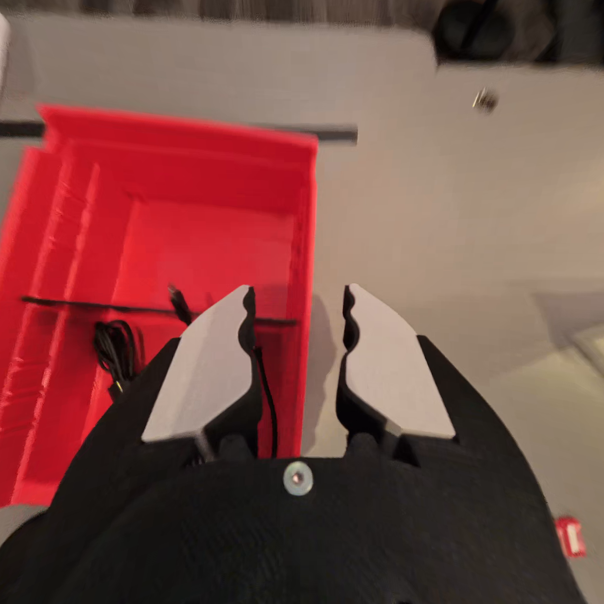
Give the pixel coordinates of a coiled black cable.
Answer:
[114, 346]

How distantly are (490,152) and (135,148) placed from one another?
1.508ft

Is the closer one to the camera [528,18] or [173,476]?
[173,476]

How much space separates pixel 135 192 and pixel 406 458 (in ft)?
1.098

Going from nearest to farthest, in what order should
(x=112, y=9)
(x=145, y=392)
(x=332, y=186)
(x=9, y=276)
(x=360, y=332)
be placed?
(x=145, y=392), (x=360, y=332), (x=9, y=276), (x=332, y=186), (x=112, y=9)

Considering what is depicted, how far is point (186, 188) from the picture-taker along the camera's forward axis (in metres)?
0.264

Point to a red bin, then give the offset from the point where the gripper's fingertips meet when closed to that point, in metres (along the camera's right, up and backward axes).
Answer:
(209, 245), offset (-0.103, 0.057, -0.140)

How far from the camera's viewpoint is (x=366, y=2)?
130.2 centimetres

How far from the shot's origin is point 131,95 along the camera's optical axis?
31.4cm

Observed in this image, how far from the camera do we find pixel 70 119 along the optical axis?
19.6 cm

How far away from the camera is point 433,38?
1276 mm

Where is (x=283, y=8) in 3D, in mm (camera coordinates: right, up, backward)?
(-92, 1459, -1260)

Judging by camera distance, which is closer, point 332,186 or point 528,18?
point 332,186

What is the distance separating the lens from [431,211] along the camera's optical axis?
31.9 centimetres

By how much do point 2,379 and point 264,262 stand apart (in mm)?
222

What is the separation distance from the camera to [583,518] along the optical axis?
29.4 centimetres

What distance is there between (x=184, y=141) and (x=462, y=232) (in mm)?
320

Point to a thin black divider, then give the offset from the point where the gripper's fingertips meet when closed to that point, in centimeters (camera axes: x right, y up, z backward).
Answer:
[98, 305], offset (-15.5, -1.0, -4.9)

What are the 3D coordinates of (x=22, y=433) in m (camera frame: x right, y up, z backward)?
(-0.209, -0.098, -0.190)

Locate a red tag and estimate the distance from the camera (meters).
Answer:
(570, 539), 0.283 meters

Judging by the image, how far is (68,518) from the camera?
0.157 ft
